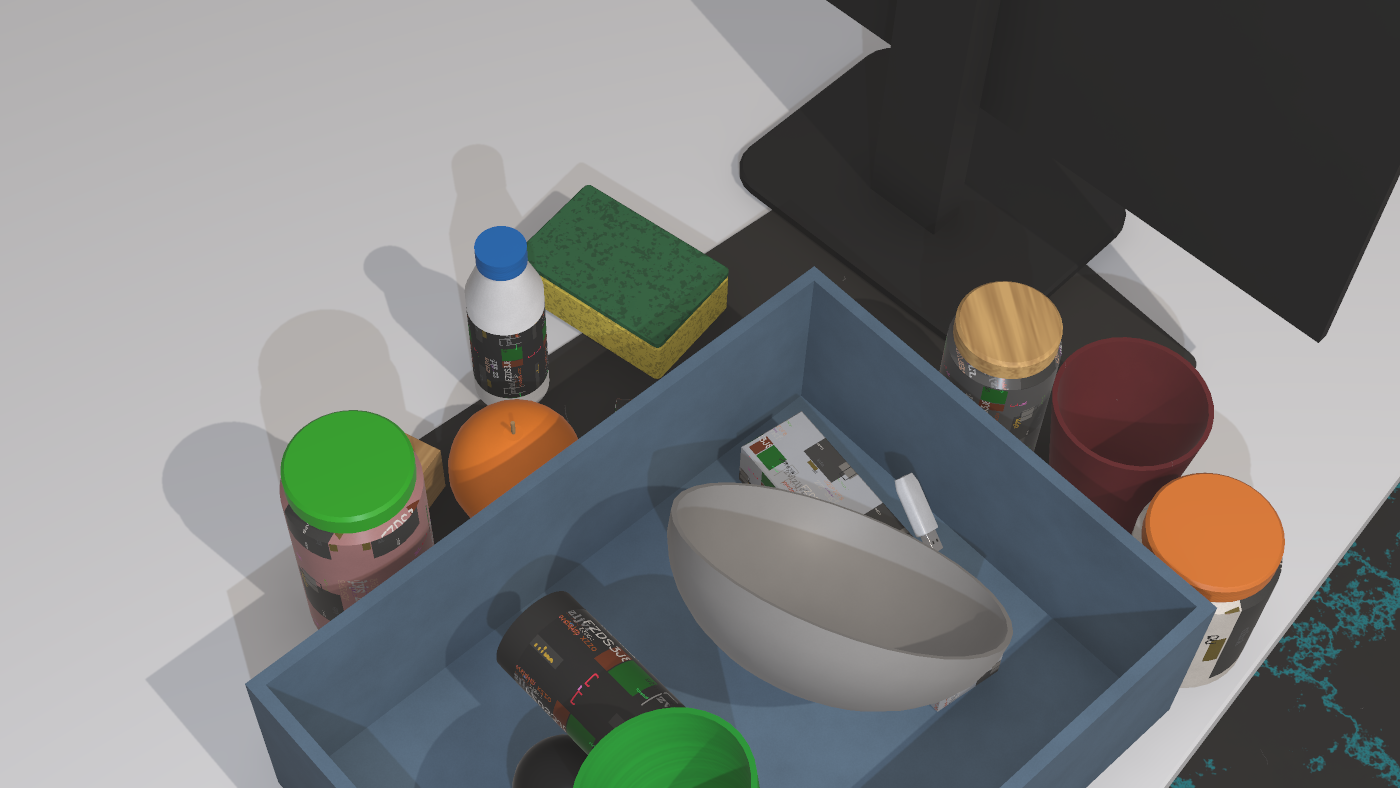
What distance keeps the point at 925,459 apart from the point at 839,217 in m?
0.218

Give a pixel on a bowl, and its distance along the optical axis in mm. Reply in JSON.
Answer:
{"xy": [833, 591], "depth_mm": 1185}

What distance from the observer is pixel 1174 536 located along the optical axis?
1.129 meters

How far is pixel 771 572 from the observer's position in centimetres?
117.9

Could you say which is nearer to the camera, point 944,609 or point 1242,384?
point 944,609

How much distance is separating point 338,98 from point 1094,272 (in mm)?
524

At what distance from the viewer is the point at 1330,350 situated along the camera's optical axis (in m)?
1.343

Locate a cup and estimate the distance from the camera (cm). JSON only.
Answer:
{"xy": [1126, 422], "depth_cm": 126.1}

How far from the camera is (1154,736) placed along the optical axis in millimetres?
1187

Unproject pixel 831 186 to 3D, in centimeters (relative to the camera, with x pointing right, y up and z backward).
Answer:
(8.7, 13.7, -139.4)

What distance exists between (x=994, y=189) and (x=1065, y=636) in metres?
0.329

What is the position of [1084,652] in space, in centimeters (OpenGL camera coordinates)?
(22.1, -14.8, -121.0)

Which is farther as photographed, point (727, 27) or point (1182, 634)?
point (727, 27)

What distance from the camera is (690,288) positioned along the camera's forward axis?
1.305 metres

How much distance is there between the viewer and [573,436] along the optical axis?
1223 millimetres

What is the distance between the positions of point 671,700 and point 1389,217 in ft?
2.081

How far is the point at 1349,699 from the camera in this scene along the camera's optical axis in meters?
1.937

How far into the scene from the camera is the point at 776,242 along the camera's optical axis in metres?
1.378

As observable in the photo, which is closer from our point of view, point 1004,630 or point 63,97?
point 1004,630
